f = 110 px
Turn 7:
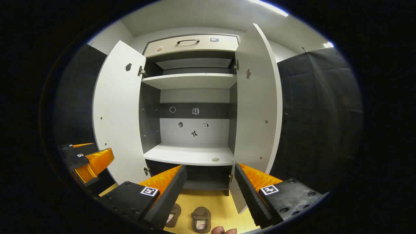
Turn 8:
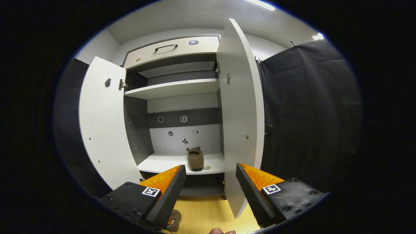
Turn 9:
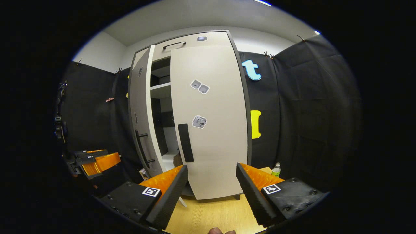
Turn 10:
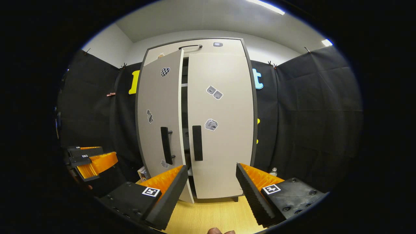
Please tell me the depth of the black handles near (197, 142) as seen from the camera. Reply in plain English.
I'd estimate 352 mm.

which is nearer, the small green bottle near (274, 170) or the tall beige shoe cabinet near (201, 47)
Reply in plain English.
Pretty sure it's the tall beige shoe cabinet.

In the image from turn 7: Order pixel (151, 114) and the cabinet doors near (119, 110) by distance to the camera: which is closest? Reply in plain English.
The cabinet doors near (119, 110) is nearer the lens.

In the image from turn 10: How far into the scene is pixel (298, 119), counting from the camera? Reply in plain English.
It's about 740 mm away.

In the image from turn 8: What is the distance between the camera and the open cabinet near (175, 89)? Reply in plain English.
484 mm or so.

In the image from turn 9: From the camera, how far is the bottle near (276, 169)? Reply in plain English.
Roughly 520 mm.

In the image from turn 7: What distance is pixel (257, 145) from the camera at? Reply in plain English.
Close to 241 mm.

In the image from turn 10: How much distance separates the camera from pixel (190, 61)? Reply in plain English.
Looks like 371 mm.

